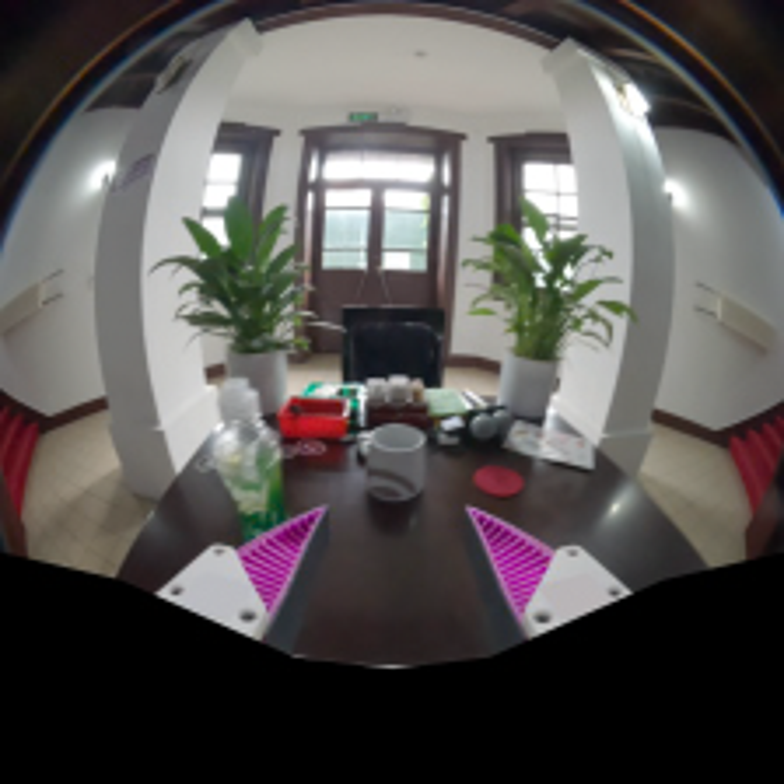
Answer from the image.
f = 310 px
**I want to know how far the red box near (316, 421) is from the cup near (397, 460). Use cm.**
23.3

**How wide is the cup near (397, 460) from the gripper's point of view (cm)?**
8.9

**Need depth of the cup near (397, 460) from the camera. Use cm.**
42.6

